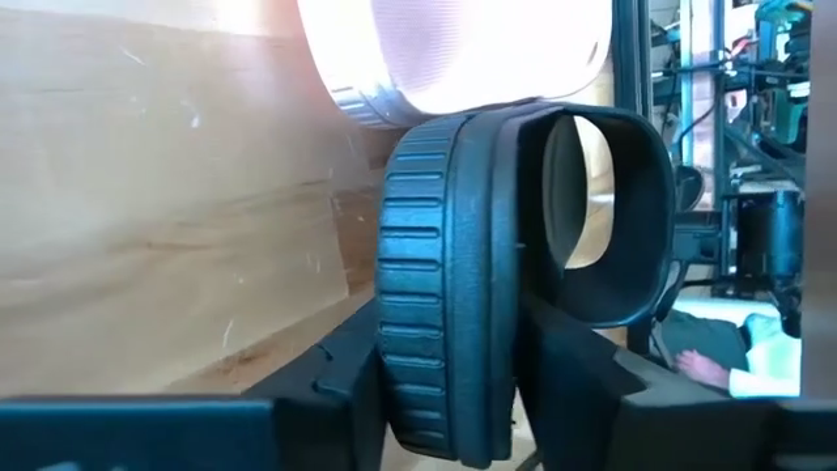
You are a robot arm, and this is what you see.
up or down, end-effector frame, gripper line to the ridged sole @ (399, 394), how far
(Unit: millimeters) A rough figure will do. down 1
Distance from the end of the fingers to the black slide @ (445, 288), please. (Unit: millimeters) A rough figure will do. 33
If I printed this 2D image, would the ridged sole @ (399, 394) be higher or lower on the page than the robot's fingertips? lower
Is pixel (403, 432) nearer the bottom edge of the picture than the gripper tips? yes
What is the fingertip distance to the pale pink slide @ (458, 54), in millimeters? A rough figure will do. 110
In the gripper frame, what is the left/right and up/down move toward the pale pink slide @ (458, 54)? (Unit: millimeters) right 4, up 67
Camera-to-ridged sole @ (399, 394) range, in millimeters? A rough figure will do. 82
